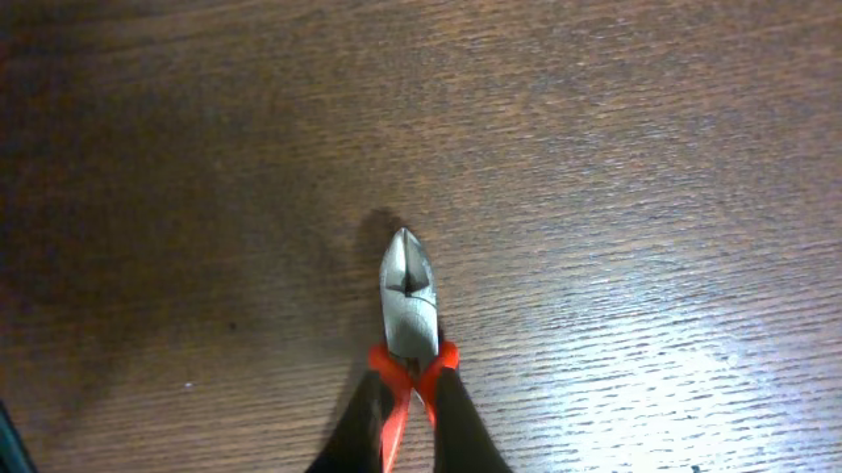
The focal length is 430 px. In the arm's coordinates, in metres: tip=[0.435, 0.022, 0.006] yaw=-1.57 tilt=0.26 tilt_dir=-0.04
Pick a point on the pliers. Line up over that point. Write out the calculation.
Pliers: at (413, 363)
Spot straight below the gripper: (416, 374)
Error right in the image ≈ -0.001 m
Error up in the image ≈ 0.003 m
Image right, in the arm's axes = (cos(yaw), sin(yaw)) = (cos(-1.57), sin(-1.57)) = (0.001, -1.000)
Image up, in the arm's axes = (-sin(yaw), cos(yaw)) = (1.000, 0.001)
Move = error right · image right + error up · image up = -0.001 · (0.001, -1.000) + 0.003 · (1.000, 0.001) = (0.003, 0.001) m
Target = tip + move = (0.435, 0.022) + (0.003, 0.001) = (0.438, 0.023) m
Distance to move = √(0.003² + 0.001²) = 0.003 m
Lined up before the move (within 0.02 m)? 0.003 < 0.02, so yes
